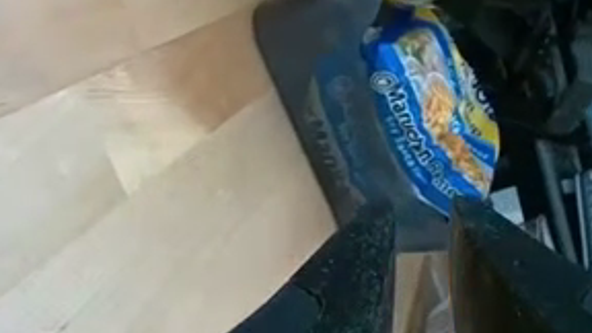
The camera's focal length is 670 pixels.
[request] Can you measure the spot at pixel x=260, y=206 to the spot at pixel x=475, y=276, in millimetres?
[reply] 276 mm.
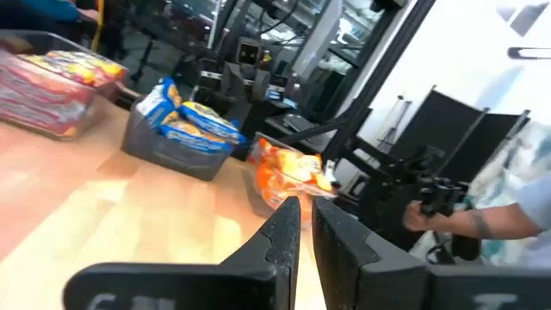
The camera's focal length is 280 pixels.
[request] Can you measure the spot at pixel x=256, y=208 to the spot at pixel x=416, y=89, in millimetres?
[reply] 3199 mm.
